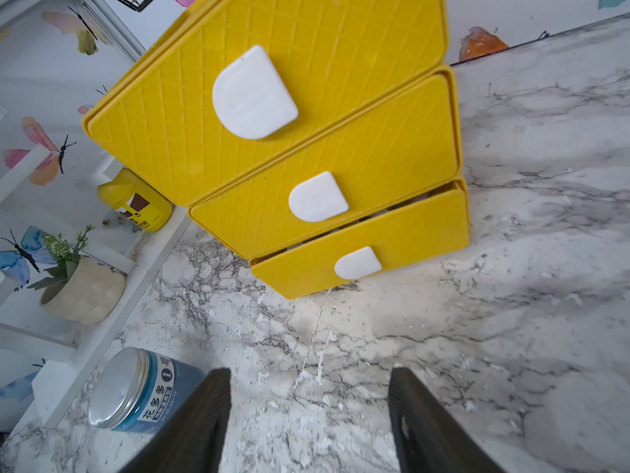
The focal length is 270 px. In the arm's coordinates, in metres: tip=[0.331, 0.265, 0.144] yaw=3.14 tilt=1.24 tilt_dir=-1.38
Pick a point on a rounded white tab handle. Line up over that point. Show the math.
Rounded white tab handle: pixel (359, 263)
Where the gripper would land: (400, 436)
Offset right in the picture ≈ 0.003 m
Offset up in the picture ≈ 0.107 m
Picture right, in the arm's axes = (cos(yaw), sin(yaw)) = (cos(3.14), sin(3.14)) = (-1.000, 0.002)
Picture up, in the arm's axes = (-sin(yaw), cos(yaw)) = (-0.002, -1.000)
Move = offset right · picture right + offset up · picture up = 0.003 · (-1.000, 0.002) + 0.107 · (-0.002, -1.000) = (-0.003, -0.107) m
Goal = tip + move = (0.331, 0.265) + (-0.003, -0.107) = (0.328, 0.158) m
Distance to move = √((-0.003)² + (-0.107)²) = 0.107 m
Already lined up (within 0.02 m)? 0.107 ≥ 0.02, so no
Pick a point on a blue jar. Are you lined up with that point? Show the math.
Blue jar: pixel (146, 383)
Where the gripper would land: (400, 436)
Offset right in the picture ≈ -0.200 m
Offset up in the picture ≈ 0.040 m
Picture right, in the arm's axes = (cos(yaw), sin(yaw)) = (cos(3.14), sin(3.14)) = (-1.000, 0.002)
Picture up, in the arm's axes = (-sin(yaw), cos(yaw)) = (-0.002, -1.000)
Move = offset right · picture right + offset up · picture up = -0.200 · (-1.000, 0.002) + 0.040 · (-0.002, -1.000) = (0.200, -0.040) m
Goal = tip + move = (0.331, 0.265) + (0.200, -0.040) = (0.531, 0.225) m
Distance to move = √(0.200² + (-0.040)²) = 0.204 m
Lined up (within 0.02 m)? 0.204 ≥ 0.02, so no
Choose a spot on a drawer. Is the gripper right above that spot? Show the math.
Drawer: pixel (424, 229)
Where the gripper would land: (400, 436)
Offset right in the picture ≈ 0.059 m
Offset up in the picture ≈ 0.113 m
Picture right, in the arm's axes = (cos(yaw), sin(yaw)) = (cos(3.14), sin(3.14)) = (-1.000, 0.002)
Picture up, in the arm's axes = (-sin(yaw), cos(yaw)) = (-0.002, -1.000)
Move = offset right · picture right + offset up · picture up = 0.059 · (-1.000, 0.002) + 0.113 · (-0.002, -1.000) = (-0.059, -0.113) m
Goal = tip + move = (0.331, 0.265) + (-0.059, -0.113) = (0.272, 0.152) m
Distance to move = √((-0.059)² + (-0.113)²) = 0.127 m
Lined up (within 0.02 m)? 0.127 ≥ 0.02, so no
